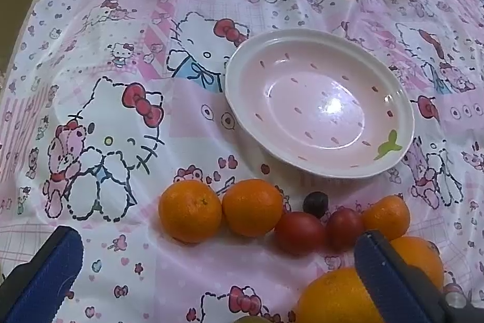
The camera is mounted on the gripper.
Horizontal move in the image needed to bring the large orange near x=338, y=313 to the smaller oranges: left.
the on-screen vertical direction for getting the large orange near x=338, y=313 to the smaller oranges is up
